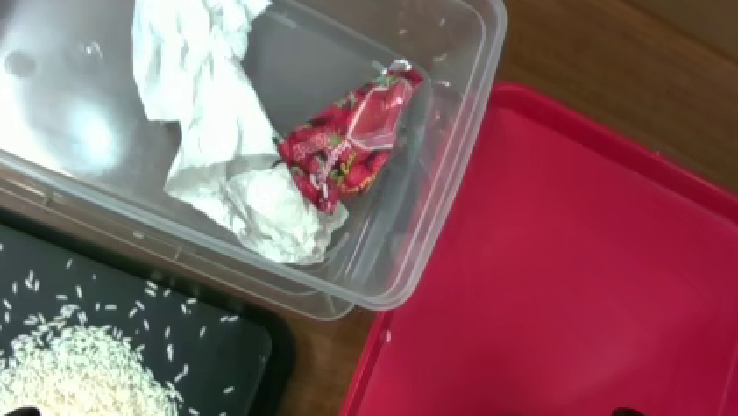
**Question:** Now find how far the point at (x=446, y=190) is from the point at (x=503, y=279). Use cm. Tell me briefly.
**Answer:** The point at (x=446, y=190) lies at a distance from the point at (x=503, y=279) of about 14.0 centimeters.

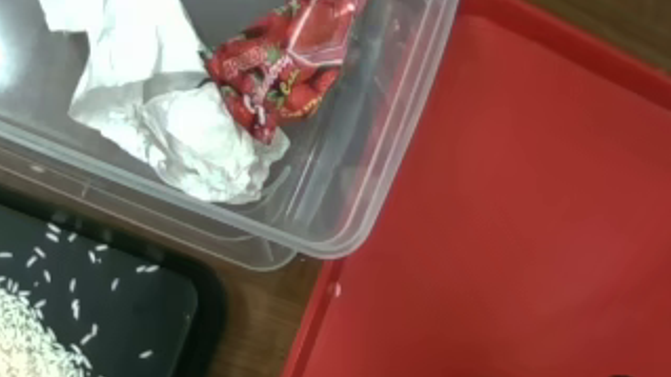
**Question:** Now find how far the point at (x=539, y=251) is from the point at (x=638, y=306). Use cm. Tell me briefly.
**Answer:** The point at (x=539, y=251) lies at a distance from the point at (x=638, y=306) of about 7.6 centimeters.

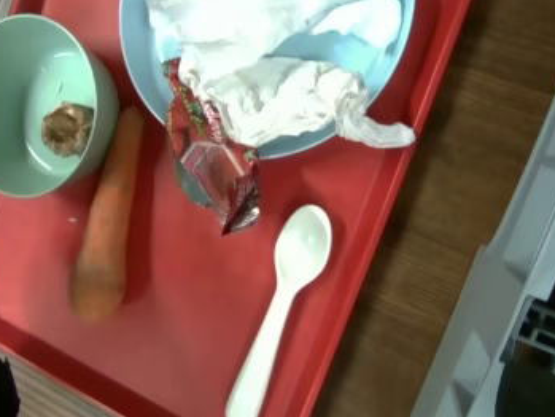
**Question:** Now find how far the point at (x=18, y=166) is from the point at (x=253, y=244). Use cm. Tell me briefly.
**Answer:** The point at (x=18, y=166) lies at a distance from the point at (x=253, y=244) of about 18.3 centimeters.

